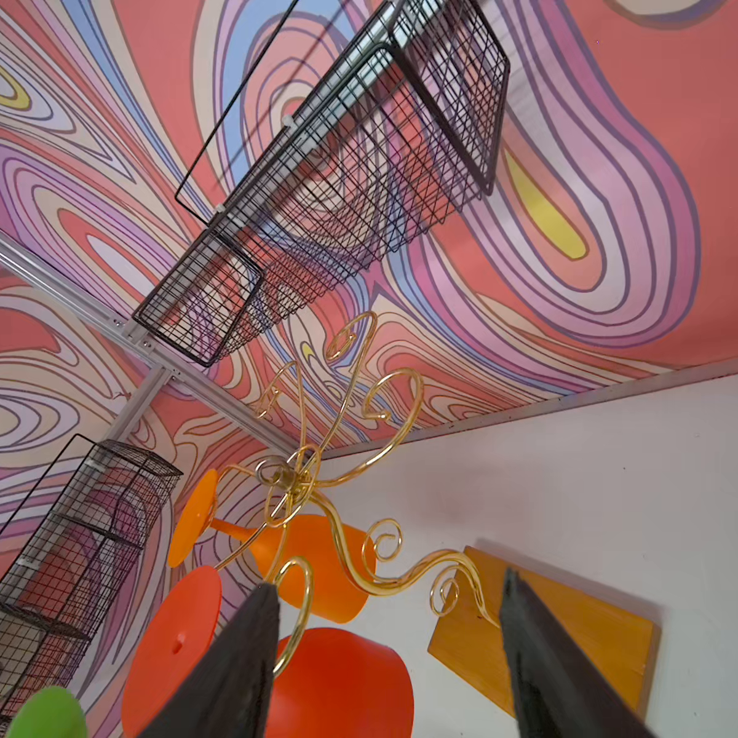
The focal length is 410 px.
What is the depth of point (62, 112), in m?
0.510
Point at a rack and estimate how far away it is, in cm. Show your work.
Position in the image: (379, 160)
Opposite edges: (185, 252), (505, 55)
Span in the image = √((505 - 185)² + (252 - 55)²) = 376 px
Actual span ≈ 39.7 cm
Distance from the camera = focal length · actual span / span in the image = 410 · 39.7 / 376 = 43.3 cm
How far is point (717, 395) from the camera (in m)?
0.444
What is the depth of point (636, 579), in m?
0.400
